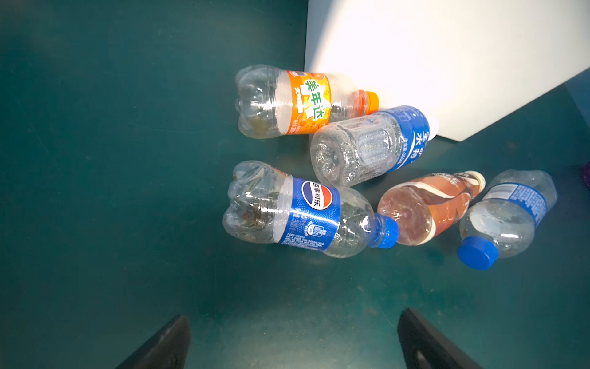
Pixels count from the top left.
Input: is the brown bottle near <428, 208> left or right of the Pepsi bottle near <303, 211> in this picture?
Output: right
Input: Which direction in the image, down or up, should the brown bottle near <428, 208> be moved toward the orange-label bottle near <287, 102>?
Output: up
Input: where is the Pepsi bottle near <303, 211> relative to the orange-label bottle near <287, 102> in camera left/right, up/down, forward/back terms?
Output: 1.3 cm right; 8.8 cm down; 3.0 cm back
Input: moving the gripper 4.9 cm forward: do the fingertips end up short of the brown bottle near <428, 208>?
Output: yes
